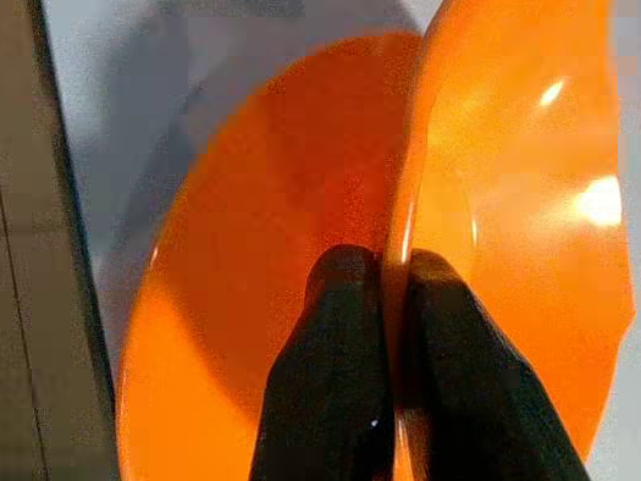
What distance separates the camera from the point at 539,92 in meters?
0.185

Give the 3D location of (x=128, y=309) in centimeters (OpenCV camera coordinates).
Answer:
(-4.3, 1.5, 11.3)

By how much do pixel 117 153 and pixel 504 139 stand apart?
0.461 feet

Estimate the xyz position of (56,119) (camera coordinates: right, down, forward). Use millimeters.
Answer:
(-62, -28, 118)

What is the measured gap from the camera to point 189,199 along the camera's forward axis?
0.385 feet

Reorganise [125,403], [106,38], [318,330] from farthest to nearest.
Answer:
[106,38] > [125,403] > [318,330]

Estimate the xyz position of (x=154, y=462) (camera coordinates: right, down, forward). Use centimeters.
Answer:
(-3.3, 4.5, 10.3)

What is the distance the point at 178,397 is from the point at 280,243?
1.71 inches

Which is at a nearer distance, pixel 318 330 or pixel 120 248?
pixel 318 330

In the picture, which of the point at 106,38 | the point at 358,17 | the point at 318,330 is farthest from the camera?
the point at 358,17

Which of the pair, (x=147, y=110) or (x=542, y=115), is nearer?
(x=147, y=110)

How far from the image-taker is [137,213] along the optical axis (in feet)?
0.397

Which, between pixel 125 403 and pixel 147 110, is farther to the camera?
pixel 147 110

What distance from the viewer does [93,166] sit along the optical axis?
0.118m

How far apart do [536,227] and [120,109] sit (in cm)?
16.5

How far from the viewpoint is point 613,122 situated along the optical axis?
0.629 feet

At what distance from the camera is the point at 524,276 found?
0.205 m

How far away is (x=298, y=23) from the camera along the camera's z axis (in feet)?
0.529

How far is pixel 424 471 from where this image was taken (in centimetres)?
6.9

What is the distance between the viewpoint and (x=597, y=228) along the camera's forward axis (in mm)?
210

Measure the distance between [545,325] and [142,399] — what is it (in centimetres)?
16.6

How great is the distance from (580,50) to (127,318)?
17.4cm

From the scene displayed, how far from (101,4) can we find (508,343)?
12.3 centimetres
